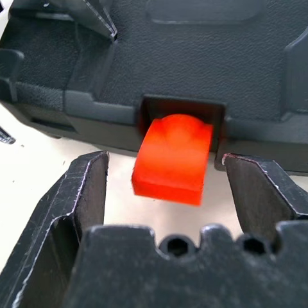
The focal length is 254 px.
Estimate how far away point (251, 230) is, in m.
0.085
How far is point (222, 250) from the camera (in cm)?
5.3
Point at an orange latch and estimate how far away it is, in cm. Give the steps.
Location: (173, 161)
Edges: (164, 200), (180, 113)
Size in pixels = sqrt((180 - 164)^2 + (200 - 113)^2) = 88 px
True size ≈ 3.8 cm
Distance from the camera = focal length * true size / size in pixels = 254 * 3.8 / 88 = 11.0 cm
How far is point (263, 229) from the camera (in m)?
0.076
